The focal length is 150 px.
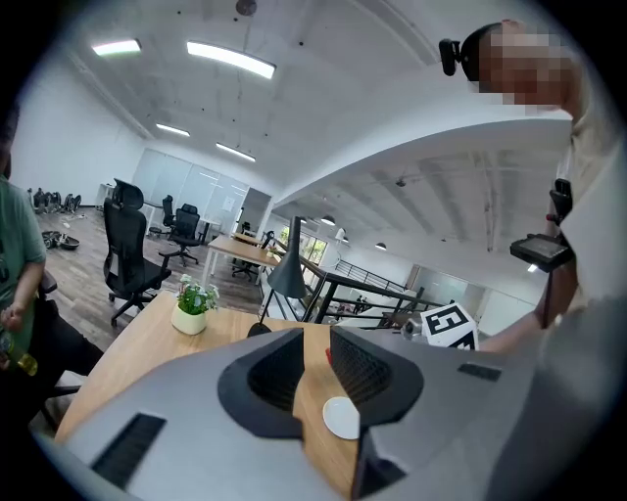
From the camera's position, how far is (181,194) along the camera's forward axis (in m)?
3.566

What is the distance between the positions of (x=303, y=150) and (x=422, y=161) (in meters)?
2.913

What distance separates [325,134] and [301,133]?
2.175ft

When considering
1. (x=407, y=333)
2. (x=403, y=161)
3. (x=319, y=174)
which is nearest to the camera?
(x=407, y=333)

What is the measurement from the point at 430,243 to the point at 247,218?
688.0cm

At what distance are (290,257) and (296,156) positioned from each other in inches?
178.01

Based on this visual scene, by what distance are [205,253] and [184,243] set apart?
1.177 metres

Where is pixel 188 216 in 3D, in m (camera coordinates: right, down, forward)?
(-2.561, -0.709, 2.437)

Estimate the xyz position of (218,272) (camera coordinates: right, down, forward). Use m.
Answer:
(-1.935, 0.431, 2.684)

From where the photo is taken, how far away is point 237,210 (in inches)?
184.93

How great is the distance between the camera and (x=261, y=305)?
2200 millimetres

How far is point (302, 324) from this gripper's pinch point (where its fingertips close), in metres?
0.783

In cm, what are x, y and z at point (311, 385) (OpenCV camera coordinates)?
(-1.1, 46.0, 40.3)

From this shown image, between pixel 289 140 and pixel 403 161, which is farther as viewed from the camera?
pixel 289 140

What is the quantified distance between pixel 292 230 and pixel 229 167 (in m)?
5.357

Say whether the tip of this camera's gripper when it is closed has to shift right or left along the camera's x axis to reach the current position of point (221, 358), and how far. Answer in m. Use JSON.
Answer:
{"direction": "left", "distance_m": 0.053}

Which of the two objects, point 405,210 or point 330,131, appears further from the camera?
point 405,210

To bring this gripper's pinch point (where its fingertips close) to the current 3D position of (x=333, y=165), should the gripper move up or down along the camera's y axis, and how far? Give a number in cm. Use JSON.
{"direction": "up", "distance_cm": 124.8}

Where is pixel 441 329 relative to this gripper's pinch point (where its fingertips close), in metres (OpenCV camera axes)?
(0.154, 0.047, 0.031)

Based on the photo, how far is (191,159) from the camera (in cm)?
350.5

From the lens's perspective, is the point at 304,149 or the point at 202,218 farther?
the point at 202,218

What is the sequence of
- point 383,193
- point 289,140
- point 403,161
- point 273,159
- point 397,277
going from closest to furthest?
point 403,161, point 289,140, point 383,193, point 273,159, point 397,277

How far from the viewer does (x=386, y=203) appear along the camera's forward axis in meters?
4.148

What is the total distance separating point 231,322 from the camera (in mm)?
564

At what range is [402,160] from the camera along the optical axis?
102.0cm

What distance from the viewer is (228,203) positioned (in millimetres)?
4491

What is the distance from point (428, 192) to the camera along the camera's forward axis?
9.233 ft
